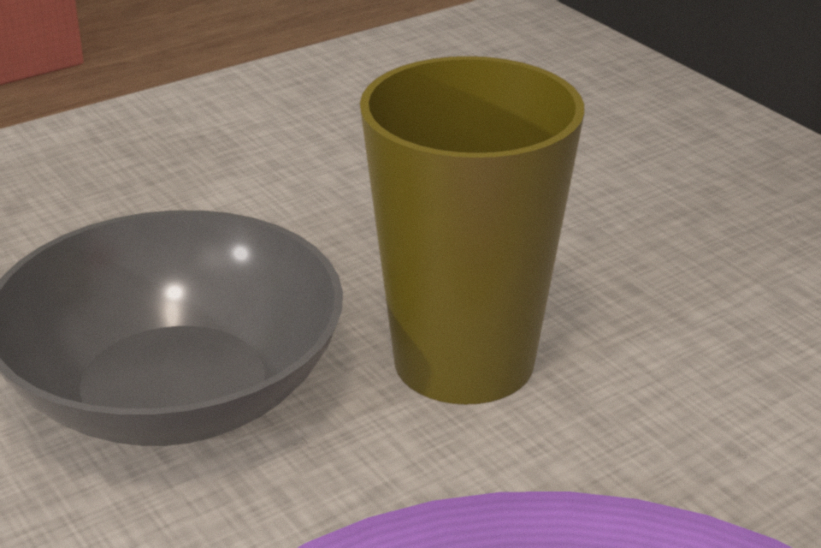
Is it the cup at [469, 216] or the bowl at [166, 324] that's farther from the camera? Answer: The bowl
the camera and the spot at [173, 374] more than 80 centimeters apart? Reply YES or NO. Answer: NO
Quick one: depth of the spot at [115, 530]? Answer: Approx. 45.8 centimeters
